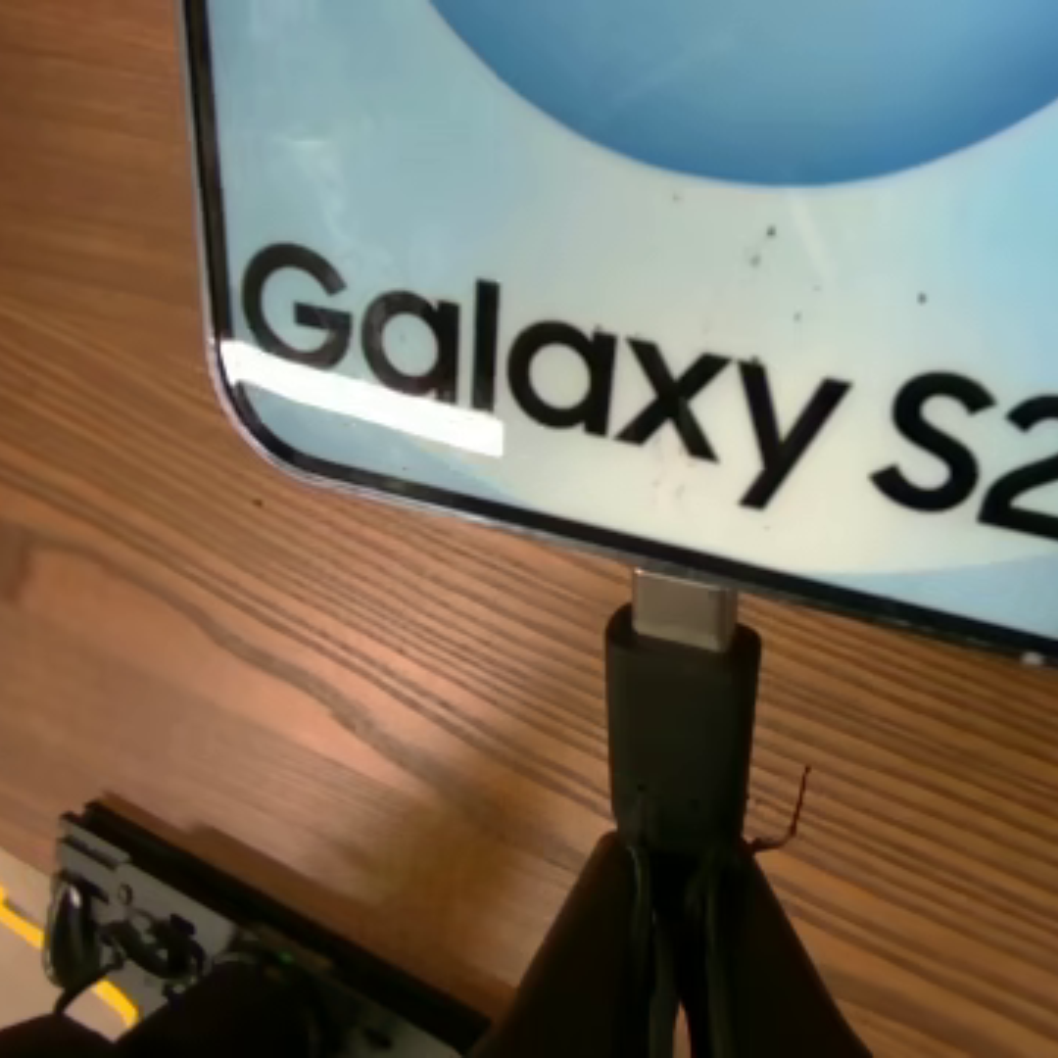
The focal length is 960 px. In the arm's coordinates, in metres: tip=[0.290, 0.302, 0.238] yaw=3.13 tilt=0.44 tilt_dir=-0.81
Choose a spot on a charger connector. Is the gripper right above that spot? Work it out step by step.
Charger connector: pixel (683, 706)
Spot straight below the gripper: (905, 548)
Error right in the picture: about 0.003 m
Error up in the picture: about 0.019 m, ignoring height (the point only appears below the landing spot because of the viewpoint)
Picture right, in the arm's axes = (cos(yaw), sin(yaw)) = (cos(3.13), sin(3.13)) = (-1.000, 0.012)
Picture up, in the arm's axes = (-sin(yaw), cos(yaw)) = (-0.012, -1.000)
Move = error right * picture right + error up * picture up = 0.003 * (-1.000, 0.012) + 0.019 * (-0.012, -1.000) = (-0.003, -0.019) m
New position = tip + move = (0.290, 0.302) + (-0.003, -0.019) = (0.287, 0.283) m
Length of the move = sqrt((-0.003)^2 + (-0.019)^2) = 0.019 m
Lined up (within 0.02 m)? 0.019 < 0.02, so yes
